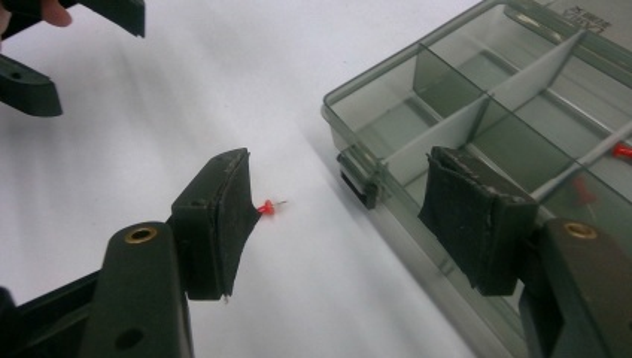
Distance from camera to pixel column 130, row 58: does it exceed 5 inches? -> yes
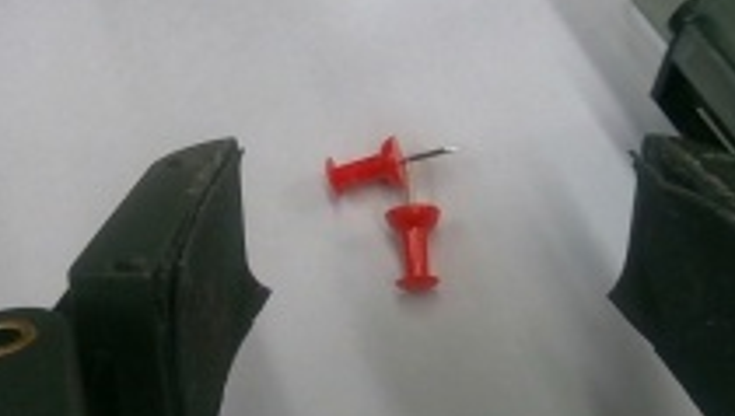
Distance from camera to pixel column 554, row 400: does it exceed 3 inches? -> yes
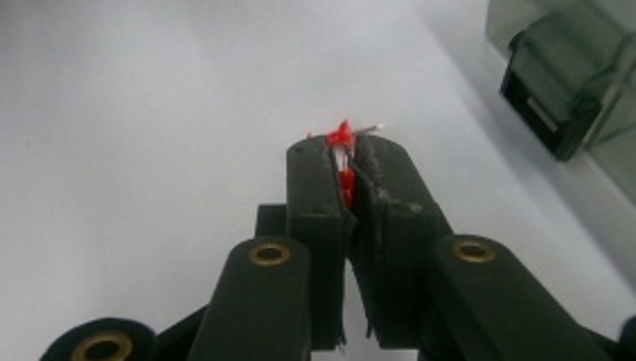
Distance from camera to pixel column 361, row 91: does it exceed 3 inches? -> yes
